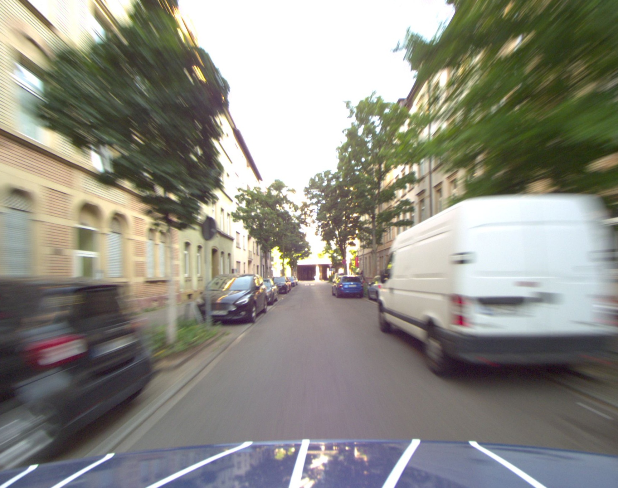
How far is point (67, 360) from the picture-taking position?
2.64 meters

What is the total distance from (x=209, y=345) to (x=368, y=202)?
15.4 m

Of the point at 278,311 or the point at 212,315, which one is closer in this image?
the point at 212,315

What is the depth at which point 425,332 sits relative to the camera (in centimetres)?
478

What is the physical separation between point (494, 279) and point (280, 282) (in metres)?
24.5

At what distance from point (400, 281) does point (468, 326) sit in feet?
8.56

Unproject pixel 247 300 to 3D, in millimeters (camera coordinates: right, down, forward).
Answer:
(-1953, 1814, 10182)

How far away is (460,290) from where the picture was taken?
3906 millimetres

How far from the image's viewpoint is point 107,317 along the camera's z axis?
3.33 meters

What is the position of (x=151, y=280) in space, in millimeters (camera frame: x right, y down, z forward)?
(-6735, 1580, 13737)

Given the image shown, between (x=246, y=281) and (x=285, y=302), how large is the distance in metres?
7.77

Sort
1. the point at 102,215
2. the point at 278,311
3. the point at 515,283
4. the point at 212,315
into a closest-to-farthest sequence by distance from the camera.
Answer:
1. the point at 515,283
2. the point at 212,315
3. the point at 102,215
4. the point at 278,311

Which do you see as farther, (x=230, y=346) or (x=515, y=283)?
(x=230, y=346)

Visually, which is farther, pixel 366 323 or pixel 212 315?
pixel 366 323

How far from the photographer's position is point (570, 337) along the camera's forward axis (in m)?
3.79

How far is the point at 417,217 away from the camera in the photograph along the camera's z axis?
25.1 meters

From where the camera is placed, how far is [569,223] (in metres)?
4.00

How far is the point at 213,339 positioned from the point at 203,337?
448 millimetres

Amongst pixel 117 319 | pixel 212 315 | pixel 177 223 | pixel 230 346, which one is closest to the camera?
pixel 117 319

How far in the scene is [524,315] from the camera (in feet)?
12.4

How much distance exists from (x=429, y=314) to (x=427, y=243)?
1.12 meters

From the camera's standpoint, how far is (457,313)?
13.1 feet

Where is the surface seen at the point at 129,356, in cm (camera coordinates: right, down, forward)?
(-199, 125, 349)
